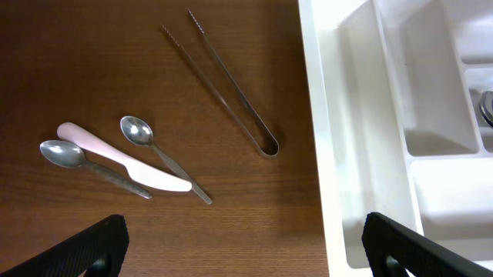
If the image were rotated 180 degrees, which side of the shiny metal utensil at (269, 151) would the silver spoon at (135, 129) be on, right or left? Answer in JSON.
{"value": "right"}
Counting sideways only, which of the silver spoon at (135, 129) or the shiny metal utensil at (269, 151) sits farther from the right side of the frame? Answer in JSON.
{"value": "the silver spoon"}
